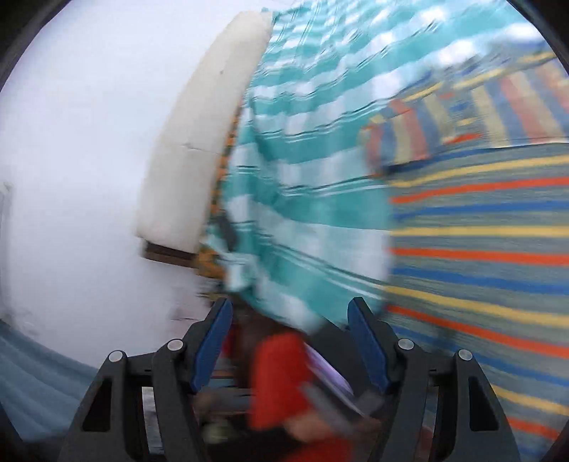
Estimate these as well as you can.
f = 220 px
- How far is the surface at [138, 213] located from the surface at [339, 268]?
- 88.3 centimetres
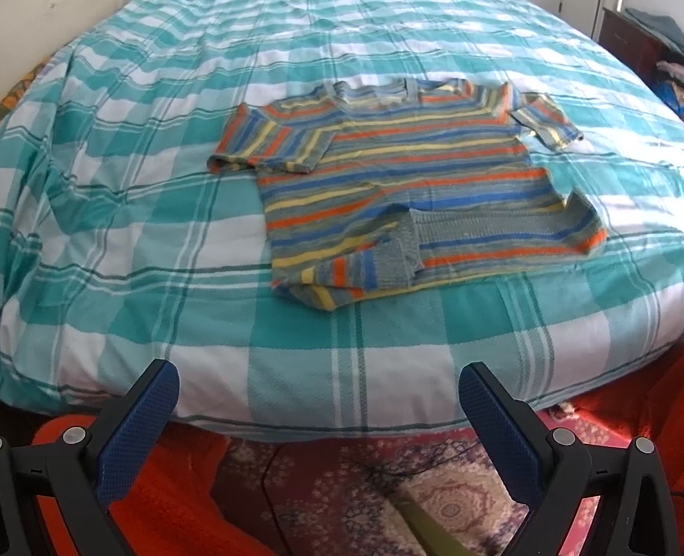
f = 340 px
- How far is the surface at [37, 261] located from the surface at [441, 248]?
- 51.9 centimetres
